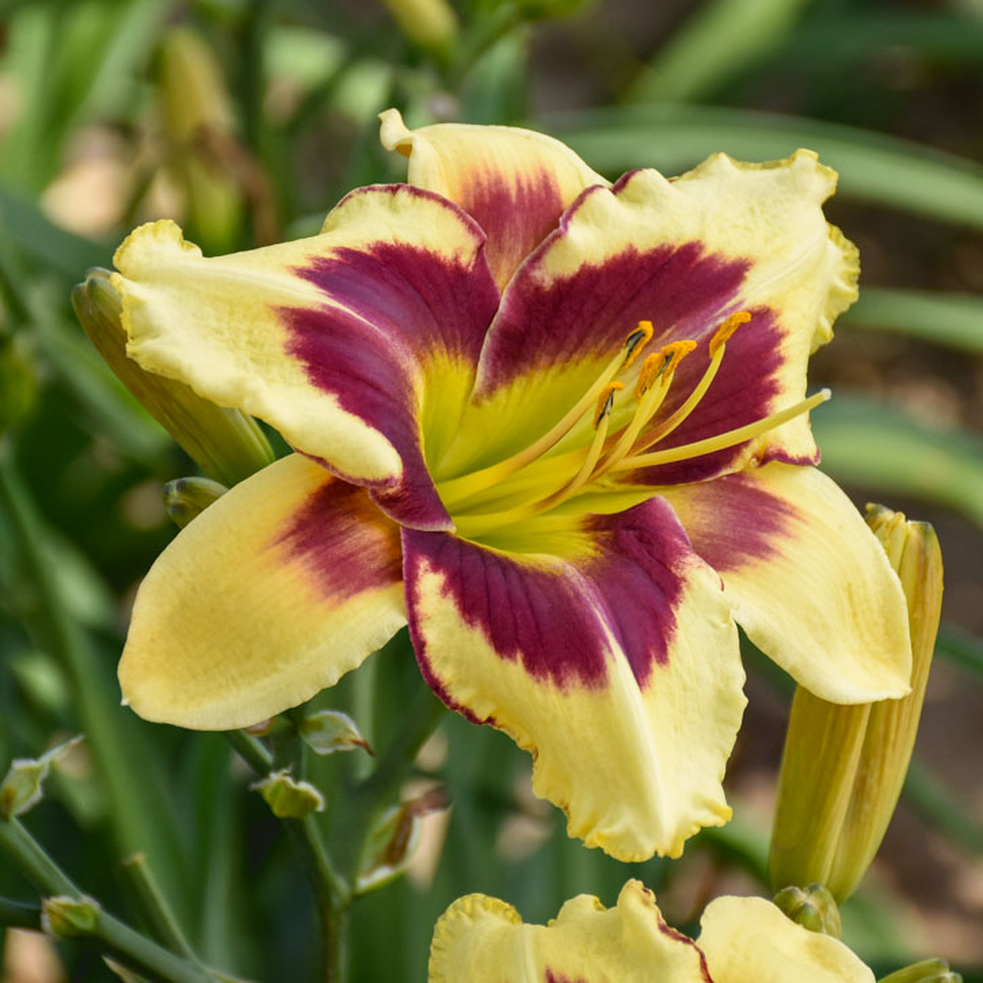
From the image, the width of the yellow daylily bloom at (525, 464) is estimated at 14 cm.
The yellow daylily bloom at (525, 464) sits 36 cm from the camera.
